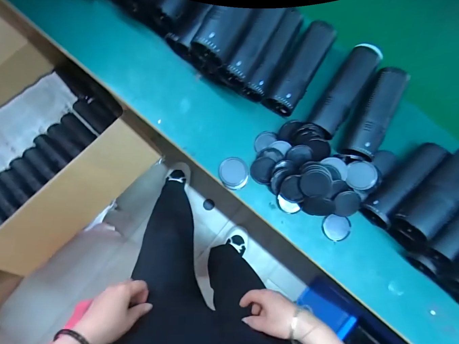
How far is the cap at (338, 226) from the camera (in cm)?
48.2
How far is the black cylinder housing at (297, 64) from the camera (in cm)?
47.0
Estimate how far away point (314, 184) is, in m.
0.451
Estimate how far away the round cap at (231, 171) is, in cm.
48.3
